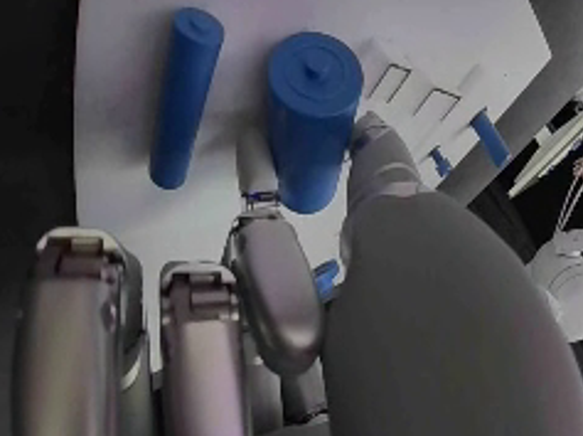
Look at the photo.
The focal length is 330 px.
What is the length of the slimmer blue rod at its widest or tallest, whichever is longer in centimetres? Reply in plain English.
From one end to the other, the slimmer blue rod is roughly 5.0 centimetres.
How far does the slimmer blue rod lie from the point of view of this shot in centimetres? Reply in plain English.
The slimmer blue rod has a depth from the camera of 8.5 centimetres.
